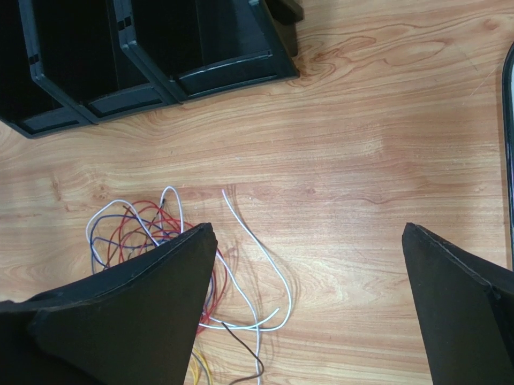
Operator: To find the black bin near [7, 95] in a copy of this photo rotated 180 degrees, should you look on the left or right?
Robot: Right
Operator: If this image were displayed mirrored, would the part of the black bin near [7, 95] show up on the right or left half?
Robot: Right
